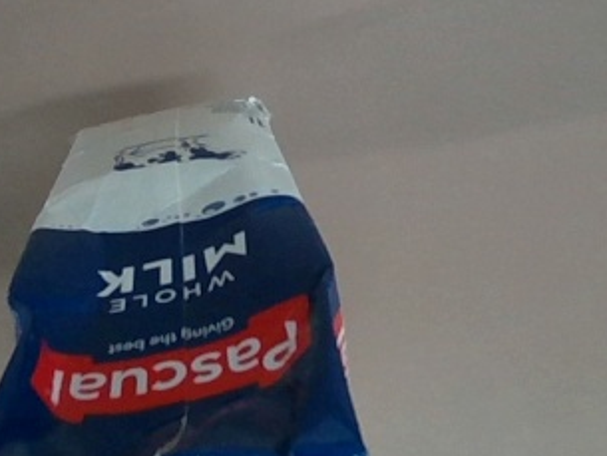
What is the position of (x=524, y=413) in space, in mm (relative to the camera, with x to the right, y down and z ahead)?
(142, 119, 527)

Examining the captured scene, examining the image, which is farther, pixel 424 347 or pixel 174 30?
pixel 424 347

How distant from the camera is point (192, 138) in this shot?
23.5 cm

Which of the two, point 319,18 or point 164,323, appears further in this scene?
point 319,18

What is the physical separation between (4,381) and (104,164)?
99mm

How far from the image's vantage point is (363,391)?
1.642 ft

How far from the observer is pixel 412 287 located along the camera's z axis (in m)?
0.469

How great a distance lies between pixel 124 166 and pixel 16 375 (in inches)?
3.68

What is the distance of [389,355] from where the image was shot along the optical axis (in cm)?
49.1

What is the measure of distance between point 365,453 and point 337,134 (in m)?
0.304

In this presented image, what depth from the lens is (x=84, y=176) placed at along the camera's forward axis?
0.217 meters

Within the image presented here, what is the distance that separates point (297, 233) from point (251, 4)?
232mm

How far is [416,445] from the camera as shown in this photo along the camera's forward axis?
0.528 meters

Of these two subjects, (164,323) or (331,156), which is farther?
(331,156)

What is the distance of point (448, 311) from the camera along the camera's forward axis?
0.481 m

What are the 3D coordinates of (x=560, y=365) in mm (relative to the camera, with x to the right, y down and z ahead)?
(161, 86, 513)

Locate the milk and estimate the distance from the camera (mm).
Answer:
(170, 375), 135 mm

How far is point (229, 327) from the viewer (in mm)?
146
